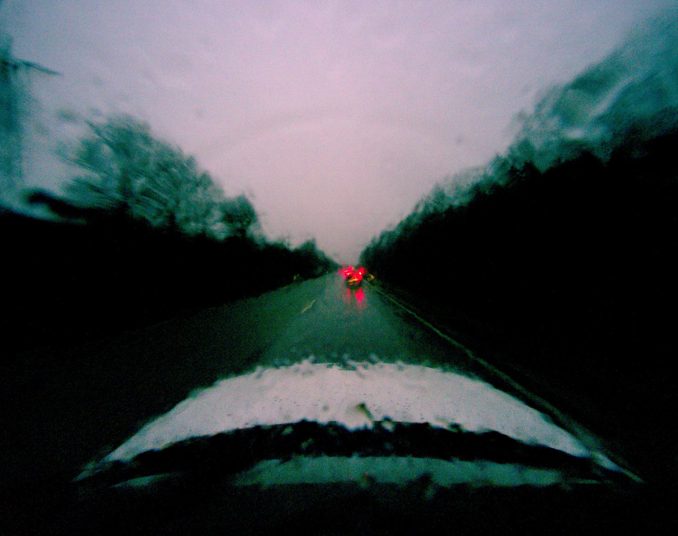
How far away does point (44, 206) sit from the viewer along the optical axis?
1083 cm

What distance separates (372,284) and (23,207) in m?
26.9

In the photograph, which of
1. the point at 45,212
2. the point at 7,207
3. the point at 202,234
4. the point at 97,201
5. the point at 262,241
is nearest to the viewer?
the point at 7,207

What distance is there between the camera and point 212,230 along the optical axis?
25160 millimetres

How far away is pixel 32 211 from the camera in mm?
9903

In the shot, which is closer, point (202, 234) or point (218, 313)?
point (218, 313)

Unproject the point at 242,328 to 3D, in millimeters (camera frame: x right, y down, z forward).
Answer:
(-2680, 1630, 6747)

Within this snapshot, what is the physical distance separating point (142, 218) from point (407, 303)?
1468cm

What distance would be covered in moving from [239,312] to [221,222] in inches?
713

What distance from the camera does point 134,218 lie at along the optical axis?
1362 centimetres

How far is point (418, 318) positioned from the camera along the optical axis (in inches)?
309

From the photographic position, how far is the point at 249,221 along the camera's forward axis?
3369cm

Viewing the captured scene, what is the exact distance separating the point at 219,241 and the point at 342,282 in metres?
11.9

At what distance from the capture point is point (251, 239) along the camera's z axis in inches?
1257

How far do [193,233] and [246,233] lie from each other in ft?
49.6

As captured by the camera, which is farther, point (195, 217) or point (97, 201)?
point (195, 217)

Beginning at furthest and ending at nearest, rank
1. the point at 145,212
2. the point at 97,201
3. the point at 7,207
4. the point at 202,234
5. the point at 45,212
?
the point at 202,234, the point at 145,212, the point at 97,201, the point at 45,212, the point at 7,207

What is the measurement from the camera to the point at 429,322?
24.5 feet

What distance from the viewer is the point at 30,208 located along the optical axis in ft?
28.4

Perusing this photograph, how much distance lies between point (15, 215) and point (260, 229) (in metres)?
30.5

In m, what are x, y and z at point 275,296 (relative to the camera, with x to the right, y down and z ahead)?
(-3.90, 1.71, 14.55)

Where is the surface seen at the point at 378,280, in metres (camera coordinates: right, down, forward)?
(4.22, 1.72, 30.72)
